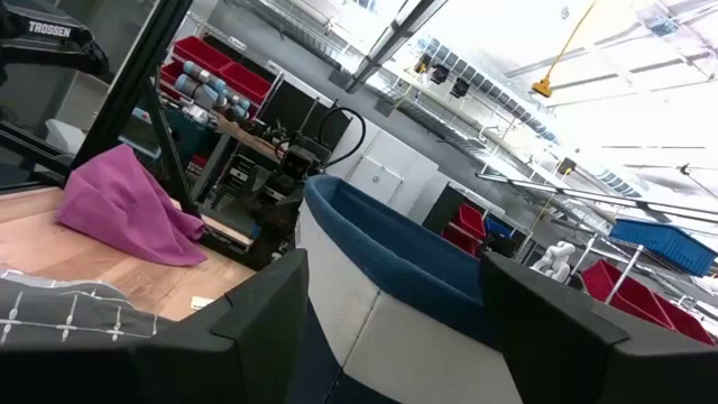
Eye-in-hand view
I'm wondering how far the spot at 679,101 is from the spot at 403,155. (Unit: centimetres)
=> About 279.1 centimetres
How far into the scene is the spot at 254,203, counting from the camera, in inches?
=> About 23.0 inches
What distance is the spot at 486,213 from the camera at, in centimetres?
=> About 500.2 centimetres
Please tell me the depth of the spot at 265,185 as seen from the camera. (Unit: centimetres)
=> About 59.0 centimetres
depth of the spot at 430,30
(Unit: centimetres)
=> About 384.2 centimetres
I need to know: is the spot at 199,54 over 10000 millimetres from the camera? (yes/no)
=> No
